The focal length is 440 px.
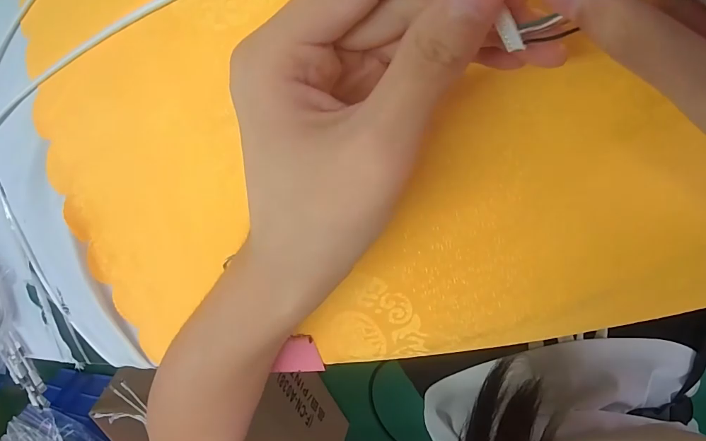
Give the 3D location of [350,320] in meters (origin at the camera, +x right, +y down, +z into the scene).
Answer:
(-0.002, 0.051, 0.218)

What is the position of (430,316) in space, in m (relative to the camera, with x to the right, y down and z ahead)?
(0.037, 0.046, 0.203)

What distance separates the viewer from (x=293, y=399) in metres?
1.10

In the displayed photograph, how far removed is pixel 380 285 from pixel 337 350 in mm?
52

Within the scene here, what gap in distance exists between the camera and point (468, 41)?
0.09m

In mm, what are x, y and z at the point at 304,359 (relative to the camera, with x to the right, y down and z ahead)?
(-29, 78, 235)

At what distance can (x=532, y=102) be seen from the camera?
15.4 centimetres

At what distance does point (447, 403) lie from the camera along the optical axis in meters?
0.34

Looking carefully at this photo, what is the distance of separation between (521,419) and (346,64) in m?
0.20

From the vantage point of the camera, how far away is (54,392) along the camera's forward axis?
157.2cm

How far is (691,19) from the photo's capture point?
0.243 ft

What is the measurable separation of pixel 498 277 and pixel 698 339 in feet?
0.82

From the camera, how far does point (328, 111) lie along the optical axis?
0.11 meters

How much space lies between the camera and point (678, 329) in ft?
0.89

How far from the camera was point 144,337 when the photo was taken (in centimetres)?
27.0
